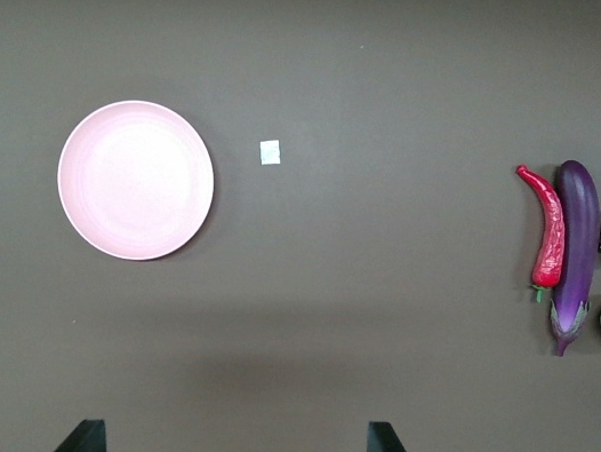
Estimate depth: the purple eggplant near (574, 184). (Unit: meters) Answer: 0.540
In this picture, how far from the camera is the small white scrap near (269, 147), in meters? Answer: 0.570
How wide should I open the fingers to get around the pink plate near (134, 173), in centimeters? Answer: 19.7
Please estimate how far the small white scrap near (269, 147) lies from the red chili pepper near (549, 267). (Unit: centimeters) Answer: 38.5
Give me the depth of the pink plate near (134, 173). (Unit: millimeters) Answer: 572
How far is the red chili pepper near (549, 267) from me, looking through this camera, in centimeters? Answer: 55.3
